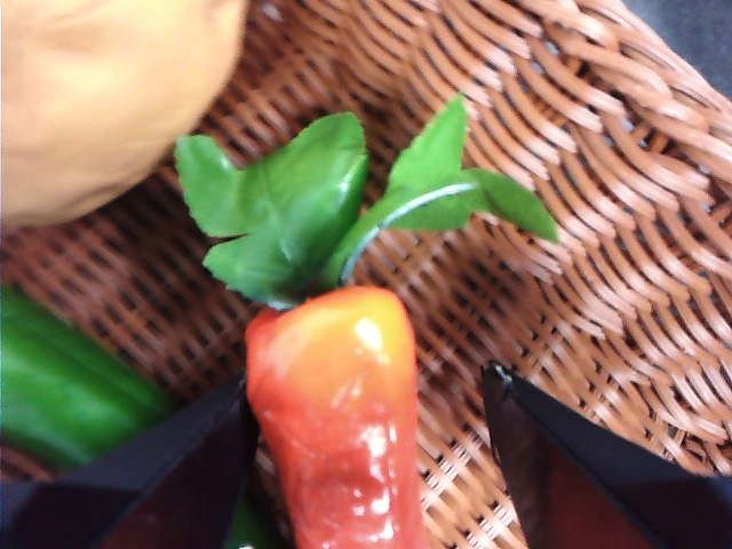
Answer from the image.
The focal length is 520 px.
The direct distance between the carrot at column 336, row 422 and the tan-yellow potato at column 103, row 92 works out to 7.6 cm.
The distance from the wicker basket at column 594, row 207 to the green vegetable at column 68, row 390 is 12.7 cm.
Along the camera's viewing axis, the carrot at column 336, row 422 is 9.4 cm out.
